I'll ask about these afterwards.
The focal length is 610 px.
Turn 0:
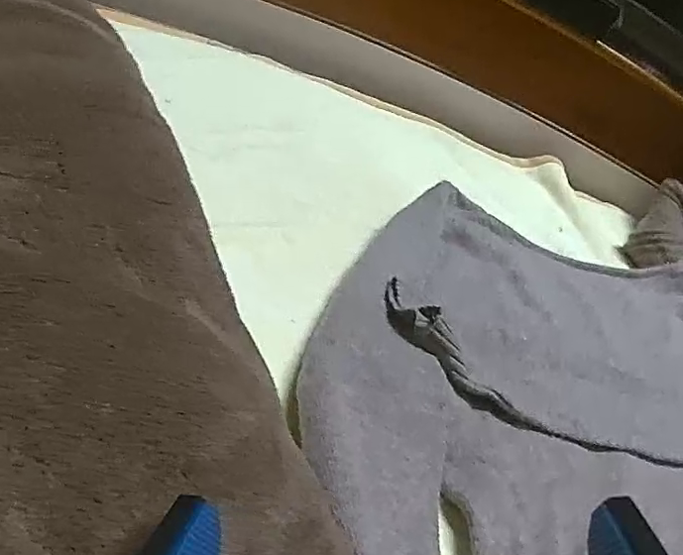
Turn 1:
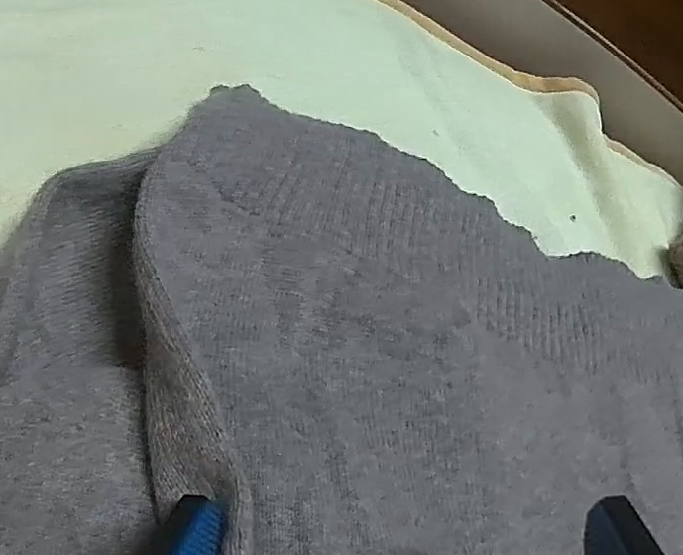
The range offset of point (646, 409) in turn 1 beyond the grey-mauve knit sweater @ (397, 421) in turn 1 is 2.2 inches.
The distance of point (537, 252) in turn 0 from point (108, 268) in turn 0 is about 15.0 inches.
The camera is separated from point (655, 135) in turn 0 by 24.5 inches.
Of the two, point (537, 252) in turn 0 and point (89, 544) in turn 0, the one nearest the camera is point (89, 544) in turn 0.
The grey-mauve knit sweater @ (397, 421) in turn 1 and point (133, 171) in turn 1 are 4.1 inches apart.
